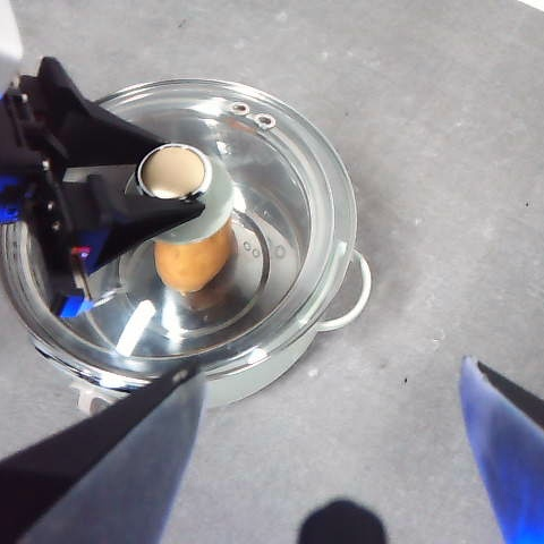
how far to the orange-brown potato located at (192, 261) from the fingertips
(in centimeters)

28.5

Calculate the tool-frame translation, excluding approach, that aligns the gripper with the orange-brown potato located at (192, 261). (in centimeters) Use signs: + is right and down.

[-10.9, 6.4]

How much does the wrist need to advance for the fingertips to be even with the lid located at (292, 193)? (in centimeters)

29.0

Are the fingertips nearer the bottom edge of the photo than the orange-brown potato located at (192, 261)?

yes

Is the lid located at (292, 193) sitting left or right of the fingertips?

left

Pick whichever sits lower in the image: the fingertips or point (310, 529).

point (310, 529)

